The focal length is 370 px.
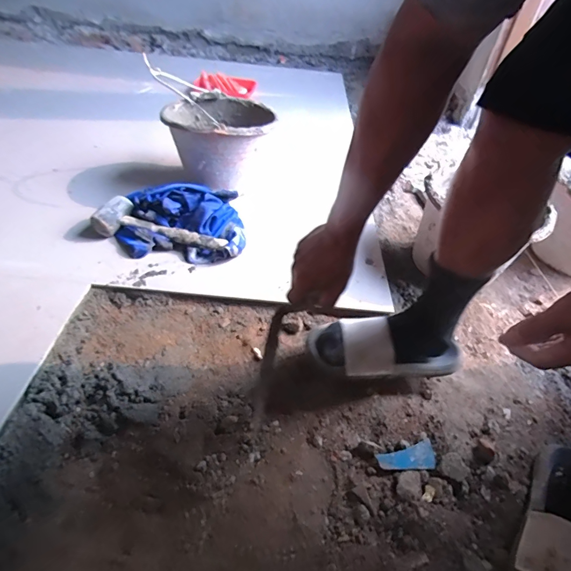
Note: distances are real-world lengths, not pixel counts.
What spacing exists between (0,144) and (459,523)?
151.3 centimetres

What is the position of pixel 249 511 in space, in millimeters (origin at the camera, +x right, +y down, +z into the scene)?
(-47, 296, 488)

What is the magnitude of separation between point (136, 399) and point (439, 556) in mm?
469

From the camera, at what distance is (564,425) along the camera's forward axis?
635 mm

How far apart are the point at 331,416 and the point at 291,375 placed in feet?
0.308

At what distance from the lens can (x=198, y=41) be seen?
220.2 centimetres

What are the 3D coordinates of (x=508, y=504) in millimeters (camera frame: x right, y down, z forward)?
(309, 303, 514)

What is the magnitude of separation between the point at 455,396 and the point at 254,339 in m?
0.364

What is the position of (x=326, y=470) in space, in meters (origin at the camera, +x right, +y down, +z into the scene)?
(0.059, 0.268, 0.537)

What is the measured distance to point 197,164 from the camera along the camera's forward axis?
923 mm

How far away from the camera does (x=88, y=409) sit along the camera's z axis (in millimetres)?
560

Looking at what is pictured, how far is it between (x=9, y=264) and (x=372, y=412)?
756mm

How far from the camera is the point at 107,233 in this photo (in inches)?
32.15

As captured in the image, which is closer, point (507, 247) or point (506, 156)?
point (506, 156)

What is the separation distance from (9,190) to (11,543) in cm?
82.9

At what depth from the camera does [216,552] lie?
451 mm

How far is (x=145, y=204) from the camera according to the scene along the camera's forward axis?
832 millimetres

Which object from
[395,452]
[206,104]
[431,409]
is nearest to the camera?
[395,452]

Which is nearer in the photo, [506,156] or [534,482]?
[506,156]

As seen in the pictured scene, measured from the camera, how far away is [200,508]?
48.0 cm

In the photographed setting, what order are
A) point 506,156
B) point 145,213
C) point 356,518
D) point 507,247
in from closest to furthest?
point 506,156, point 507,247, point 356,518, point 145,213

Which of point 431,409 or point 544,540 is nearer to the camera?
point 544,540

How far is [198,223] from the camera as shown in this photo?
82.1cm
